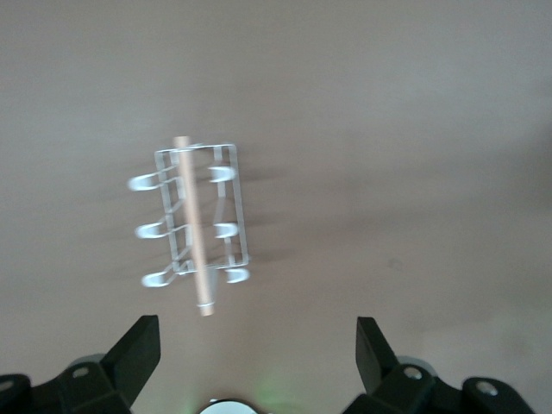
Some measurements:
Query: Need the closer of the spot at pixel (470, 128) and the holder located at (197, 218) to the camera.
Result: The holder located at (197, 218).
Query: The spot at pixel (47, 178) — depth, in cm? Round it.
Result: 58 cm.
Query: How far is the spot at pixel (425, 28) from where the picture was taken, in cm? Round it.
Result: 61 cm.
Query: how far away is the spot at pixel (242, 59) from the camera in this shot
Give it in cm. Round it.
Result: 58 cm.
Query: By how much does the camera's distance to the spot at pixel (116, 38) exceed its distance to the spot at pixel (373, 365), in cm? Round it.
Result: 43 cm.
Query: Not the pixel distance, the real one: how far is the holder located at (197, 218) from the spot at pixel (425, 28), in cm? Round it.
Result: 54 cm.
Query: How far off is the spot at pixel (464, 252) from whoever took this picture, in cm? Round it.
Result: 71 cm.
